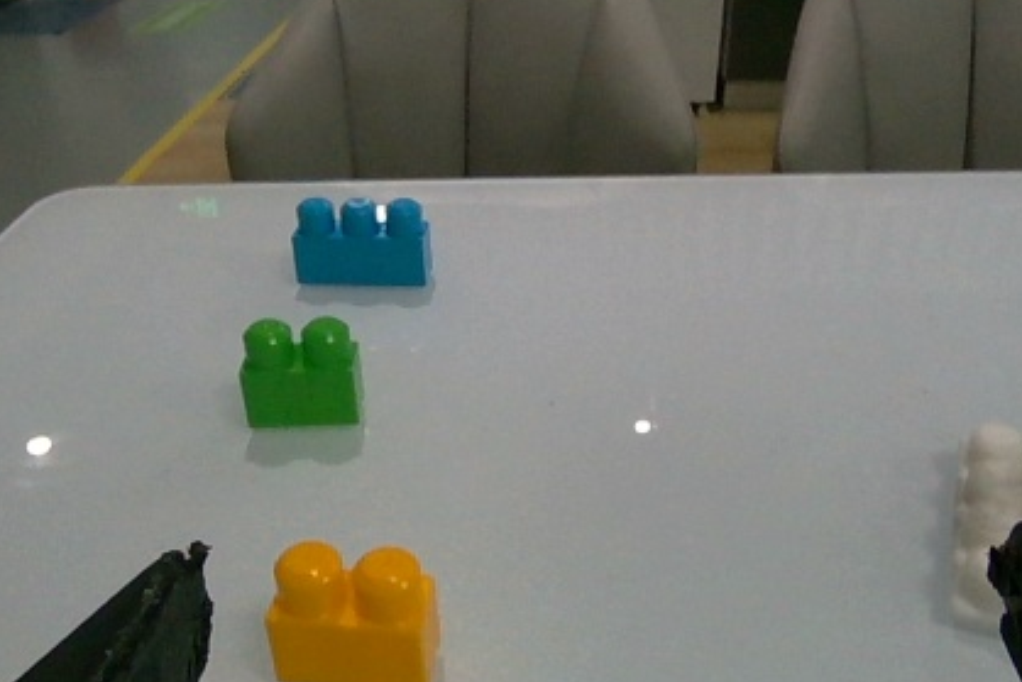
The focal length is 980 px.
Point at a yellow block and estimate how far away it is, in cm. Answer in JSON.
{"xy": [353, 619], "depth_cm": 37.7}
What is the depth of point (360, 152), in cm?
105.0
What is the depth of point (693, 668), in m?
0.405
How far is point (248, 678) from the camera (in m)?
0.404
